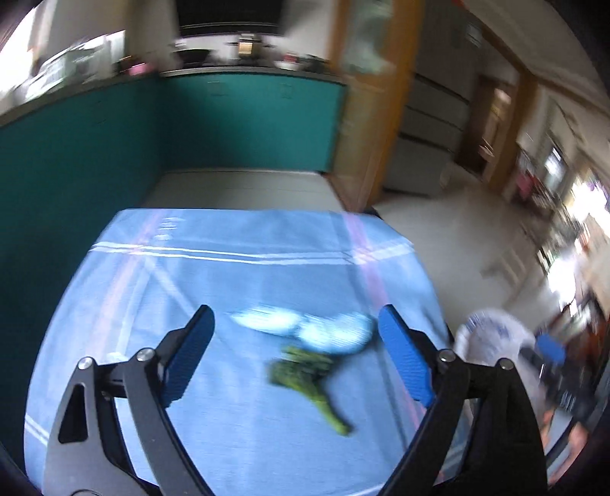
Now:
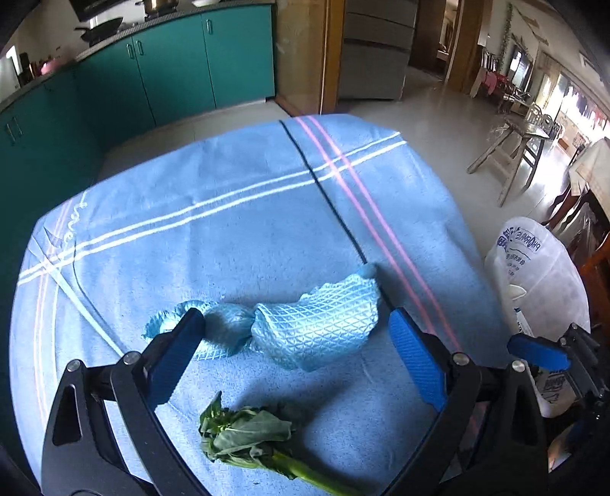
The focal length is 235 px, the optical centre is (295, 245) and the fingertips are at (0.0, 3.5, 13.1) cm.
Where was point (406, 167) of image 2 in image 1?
[408, 267]
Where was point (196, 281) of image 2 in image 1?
[266, 298]
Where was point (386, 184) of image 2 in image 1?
[392, 274]
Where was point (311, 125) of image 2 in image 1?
[353, 222]
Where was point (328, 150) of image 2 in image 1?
[360, 243]
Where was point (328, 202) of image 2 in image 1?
[352, 277]
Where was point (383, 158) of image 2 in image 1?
[395, 258]
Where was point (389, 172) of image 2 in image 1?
[396, 267]
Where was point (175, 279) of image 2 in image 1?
[253, 294]
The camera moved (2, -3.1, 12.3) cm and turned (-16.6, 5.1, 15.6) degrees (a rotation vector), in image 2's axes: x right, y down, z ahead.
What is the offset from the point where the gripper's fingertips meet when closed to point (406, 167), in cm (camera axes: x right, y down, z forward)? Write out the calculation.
Match in image 1: (408, 267)
Lens distortion: significant, but it mostly cancels in the depth
With the camera's turn undone = (408, 267) rotated by (16.6, -5.1, -15.6) degrees = (379, 171)
Disparity in x = 379 - 406 = -27 px
Pixels from centre = 379 - 295 = 84 px
Depth = (focal length * move right - pixels from centre * move ahead) / disparity = (235 * 2 - 84 * 12.3) / (-27) = (470 - 1033.2) / (-27) = -563.2 / (-27) = 20.9 cm
Right of the camera ≈ 11.2 cm
Down from the camera ≈ -7.9 cm
Offset = (right, down, depth) - fingertips = (11.2, -7.9, 20.9) - (0.0, 3.5, 13.1) = (11.2, -11.4, 7.8) cm
Between the fingers? no
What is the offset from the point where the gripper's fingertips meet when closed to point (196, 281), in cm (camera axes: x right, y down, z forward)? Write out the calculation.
Match in image 1: (266, 298)
Lens distortion: too large to triangulate
Estimated depth ≈ 15.7 cm
Right of the camera ≈ -7.1 cm
Down from the camera ≈ 2.5 cm
Offset = (right, down, depth) - fingertips = (-7.1, 2.5, 15.7) - (0.0, 3.5, 13.1) = (-7.1, -1.0, 2.6) cm
Between the fingers? no
